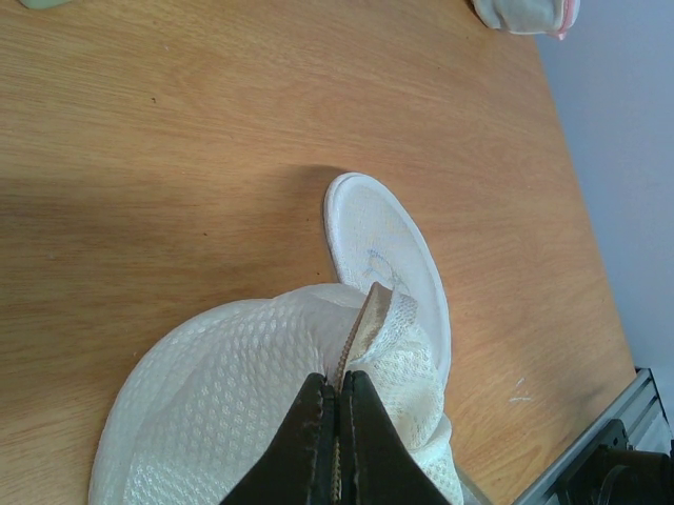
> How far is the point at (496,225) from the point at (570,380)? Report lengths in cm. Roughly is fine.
Approx. 21cm
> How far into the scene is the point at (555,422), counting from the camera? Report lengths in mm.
Approx. 436mm
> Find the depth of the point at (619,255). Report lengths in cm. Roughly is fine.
Approx. 67cm
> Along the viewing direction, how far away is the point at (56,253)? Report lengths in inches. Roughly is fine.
Approx. 7in
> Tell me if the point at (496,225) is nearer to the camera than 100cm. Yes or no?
Yes
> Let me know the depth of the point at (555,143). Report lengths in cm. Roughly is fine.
Approx. 66cm
